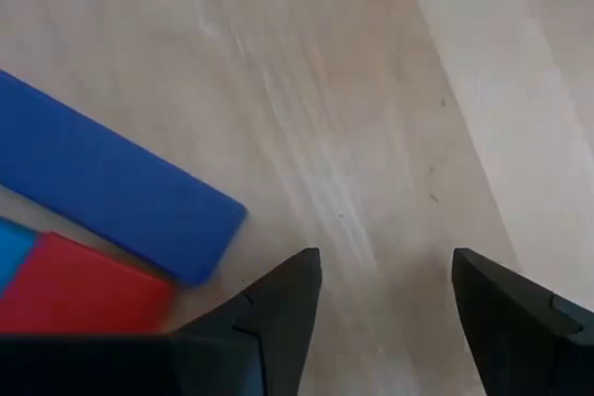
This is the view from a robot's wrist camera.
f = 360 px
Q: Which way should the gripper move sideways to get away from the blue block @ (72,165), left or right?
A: right
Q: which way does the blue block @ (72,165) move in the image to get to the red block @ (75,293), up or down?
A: down
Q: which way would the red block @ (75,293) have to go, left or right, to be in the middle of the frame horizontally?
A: right
